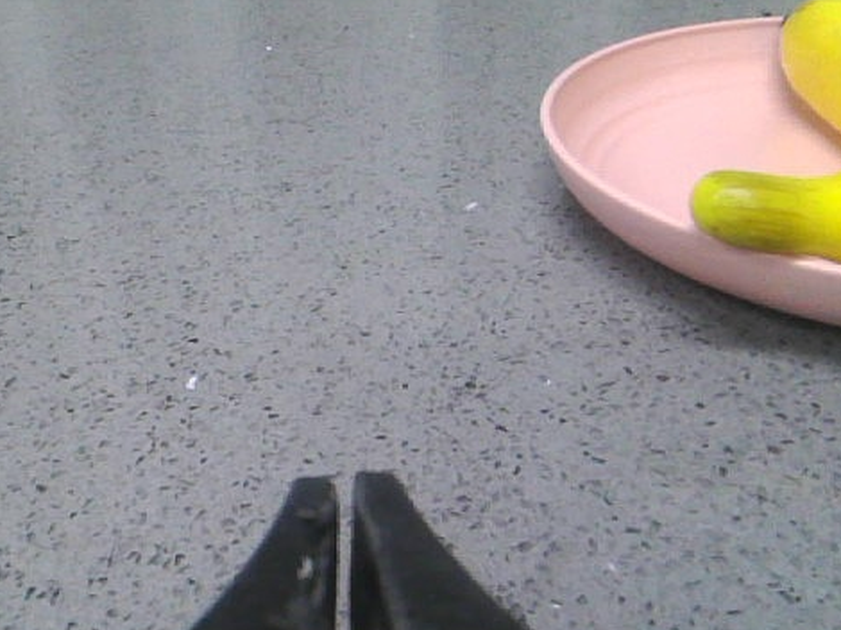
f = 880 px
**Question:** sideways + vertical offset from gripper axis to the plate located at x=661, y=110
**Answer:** right by 4.9 in, up by 1.3 in

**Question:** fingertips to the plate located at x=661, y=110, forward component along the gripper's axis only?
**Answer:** about 9.4 in

